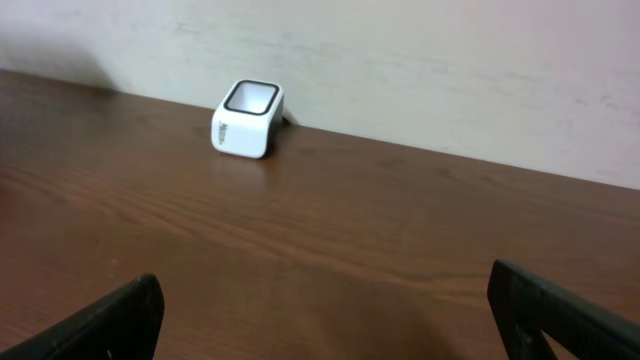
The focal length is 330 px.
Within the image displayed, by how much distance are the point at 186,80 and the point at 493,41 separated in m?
0.540

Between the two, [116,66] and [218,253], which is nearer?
[218,253]

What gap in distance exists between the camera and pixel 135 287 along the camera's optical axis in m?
0.084

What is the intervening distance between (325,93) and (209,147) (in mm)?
223

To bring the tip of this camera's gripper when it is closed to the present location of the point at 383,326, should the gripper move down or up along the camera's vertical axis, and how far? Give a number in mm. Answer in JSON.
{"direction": "down", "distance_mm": 91}

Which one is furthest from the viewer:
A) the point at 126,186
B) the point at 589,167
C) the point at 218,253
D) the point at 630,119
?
the point at 589,167

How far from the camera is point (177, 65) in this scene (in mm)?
617

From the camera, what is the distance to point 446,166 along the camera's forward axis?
54.4cm

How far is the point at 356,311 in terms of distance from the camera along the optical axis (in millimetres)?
285

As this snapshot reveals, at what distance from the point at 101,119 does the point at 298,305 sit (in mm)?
496

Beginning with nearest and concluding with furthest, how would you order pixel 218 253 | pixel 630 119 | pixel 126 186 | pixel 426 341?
pixel 426 341
pixel 218 253
pixel 126 186
pixel 630 119

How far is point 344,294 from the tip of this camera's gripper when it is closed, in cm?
21.9

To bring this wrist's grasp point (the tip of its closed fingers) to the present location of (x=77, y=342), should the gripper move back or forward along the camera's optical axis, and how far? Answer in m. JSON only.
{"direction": "back", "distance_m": 0.031}

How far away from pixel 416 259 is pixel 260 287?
0.168 metres

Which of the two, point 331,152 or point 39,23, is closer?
point 331,152

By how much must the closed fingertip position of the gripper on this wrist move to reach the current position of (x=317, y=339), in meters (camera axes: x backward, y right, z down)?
(-0.164, 0.001, 0.094)

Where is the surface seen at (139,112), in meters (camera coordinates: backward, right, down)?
(-0.598, -0.329, -0.123)

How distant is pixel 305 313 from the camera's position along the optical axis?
0.912 feet

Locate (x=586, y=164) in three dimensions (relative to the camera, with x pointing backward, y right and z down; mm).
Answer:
(-544, 456, -24)

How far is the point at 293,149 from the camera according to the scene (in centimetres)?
53.9

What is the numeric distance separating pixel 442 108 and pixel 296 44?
0.271m

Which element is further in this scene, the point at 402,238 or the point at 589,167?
the point at 589,167

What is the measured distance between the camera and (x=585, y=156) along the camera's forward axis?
0.538 m

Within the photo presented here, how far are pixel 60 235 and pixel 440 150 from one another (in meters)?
0.559

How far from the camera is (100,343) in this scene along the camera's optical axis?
0.070 meters

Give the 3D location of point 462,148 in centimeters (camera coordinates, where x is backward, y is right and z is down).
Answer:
(-57.5, 25.8, -5.4)

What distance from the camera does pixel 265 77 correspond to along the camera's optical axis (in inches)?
23.26
